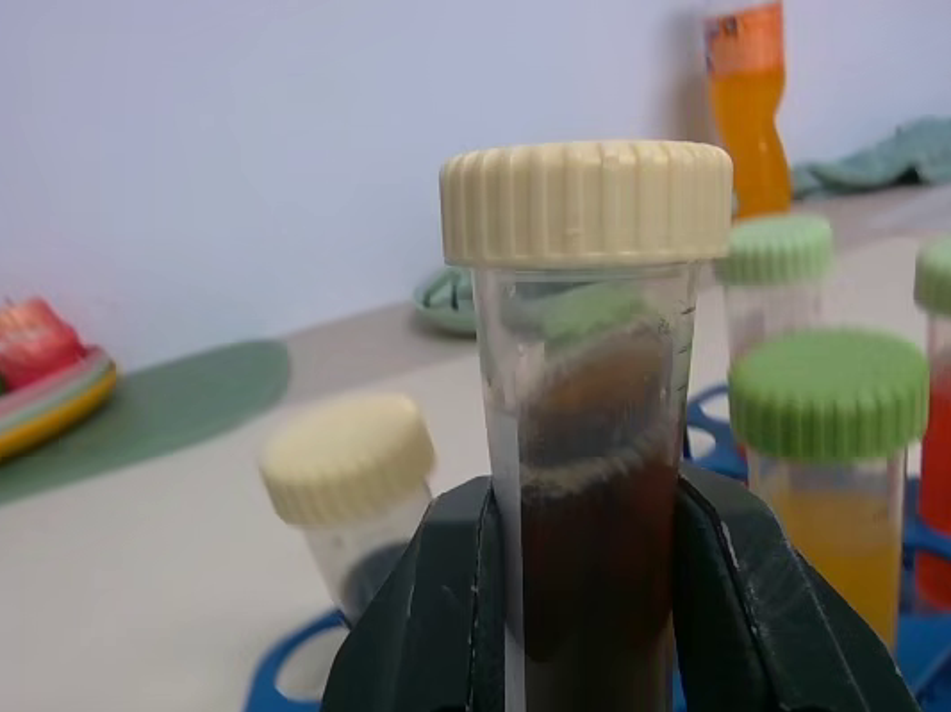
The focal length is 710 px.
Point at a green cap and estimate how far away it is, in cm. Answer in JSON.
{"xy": [819, 397], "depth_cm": 12.2}
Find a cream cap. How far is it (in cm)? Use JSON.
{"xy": [347, 459], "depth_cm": 13.7}
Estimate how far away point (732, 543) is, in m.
0.074
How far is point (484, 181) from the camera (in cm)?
7.2
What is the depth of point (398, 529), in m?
0.143
